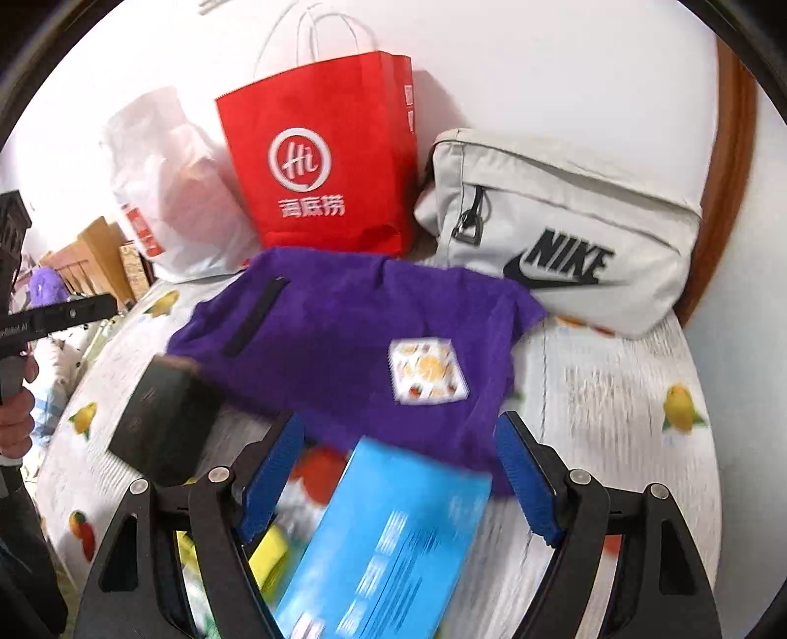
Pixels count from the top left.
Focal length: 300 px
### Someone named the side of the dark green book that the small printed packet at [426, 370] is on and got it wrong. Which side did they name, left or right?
left

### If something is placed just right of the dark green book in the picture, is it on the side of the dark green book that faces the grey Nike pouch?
yes

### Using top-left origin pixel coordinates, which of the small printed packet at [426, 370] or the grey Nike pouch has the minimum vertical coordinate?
the grey Nike pouch

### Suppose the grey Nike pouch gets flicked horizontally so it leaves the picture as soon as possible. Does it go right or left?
right

